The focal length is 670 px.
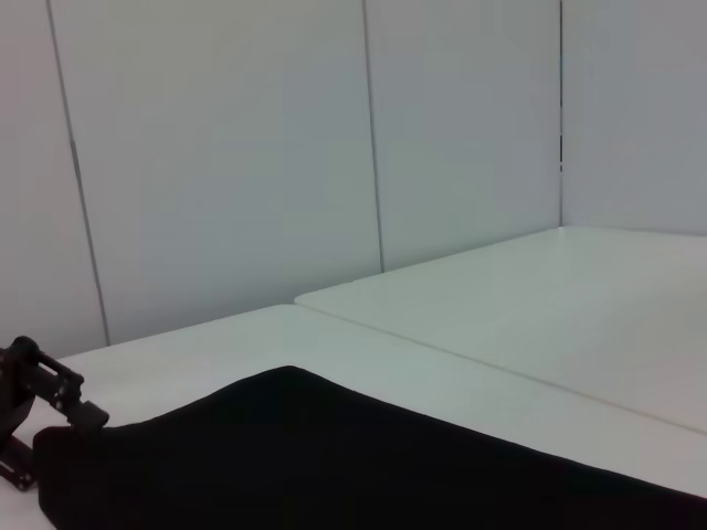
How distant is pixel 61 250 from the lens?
77.7 cm

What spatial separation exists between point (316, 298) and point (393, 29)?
0.414 m

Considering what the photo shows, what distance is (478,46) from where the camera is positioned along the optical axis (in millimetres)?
1073

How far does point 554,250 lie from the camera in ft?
3.477

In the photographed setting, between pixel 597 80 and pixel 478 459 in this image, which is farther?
pixel 597 80

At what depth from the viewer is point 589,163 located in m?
1.181

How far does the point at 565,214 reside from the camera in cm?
124.1

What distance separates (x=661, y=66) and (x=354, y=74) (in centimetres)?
48.9

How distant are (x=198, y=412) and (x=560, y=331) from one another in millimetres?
356

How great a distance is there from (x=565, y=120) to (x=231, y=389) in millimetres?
867

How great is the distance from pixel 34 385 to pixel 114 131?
1.338 feet

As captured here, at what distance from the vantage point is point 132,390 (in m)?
0.613

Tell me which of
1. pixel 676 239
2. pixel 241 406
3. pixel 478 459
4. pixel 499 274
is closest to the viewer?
pixel 478 459

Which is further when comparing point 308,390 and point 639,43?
point 639,43

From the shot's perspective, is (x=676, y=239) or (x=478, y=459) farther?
(x=676, y=239)

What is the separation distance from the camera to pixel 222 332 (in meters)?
0.767

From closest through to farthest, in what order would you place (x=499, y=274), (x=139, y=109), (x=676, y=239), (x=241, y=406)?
1. (x=241, y=406)
2. (x=139, y=109)
3. (x=499, y=274)
4. (x=676, y=239)

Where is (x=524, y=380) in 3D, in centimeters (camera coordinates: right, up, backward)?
(13.5, -9.4, -55.2)

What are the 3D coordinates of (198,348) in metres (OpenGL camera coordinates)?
(-0.173, -0.088, -0.717)

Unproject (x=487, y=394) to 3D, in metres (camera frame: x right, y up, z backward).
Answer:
(0.101, -0.102, -0.530)

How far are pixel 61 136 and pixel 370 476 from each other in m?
0.558

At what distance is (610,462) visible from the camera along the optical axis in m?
0.414

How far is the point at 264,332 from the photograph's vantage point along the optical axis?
0.752 m
